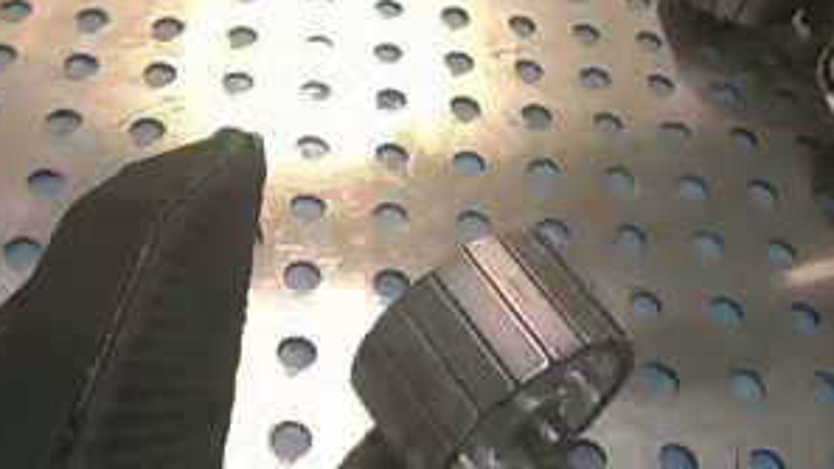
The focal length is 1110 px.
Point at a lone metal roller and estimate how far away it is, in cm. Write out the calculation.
Position in the image: (495, 369)
Edge pixels: (390, 445), (587, 287)
Size in pixels = √((587 − 390)² + (445 − 287)²) = 253 px
Actual size ≈ 3.5 cm
Distance from the camera = focal length × actual size / size in pixels = 1110 × 3.5 / 253 = 15.4 cm
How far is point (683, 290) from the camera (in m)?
0.195
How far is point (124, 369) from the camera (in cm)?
6.9
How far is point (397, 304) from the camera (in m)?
0.152
